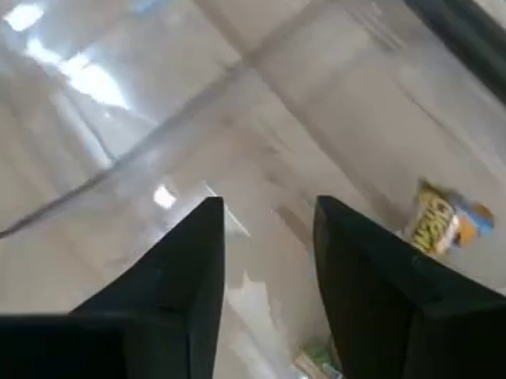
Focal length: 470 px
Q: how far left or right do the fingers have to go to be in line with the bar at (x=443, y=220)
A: right 107 millimetres
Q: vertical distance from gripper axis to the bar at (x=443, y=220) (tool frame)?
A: down 71 millimetres
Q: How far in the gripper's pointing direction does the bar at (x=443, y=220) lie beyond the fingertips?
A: 116 millimetres
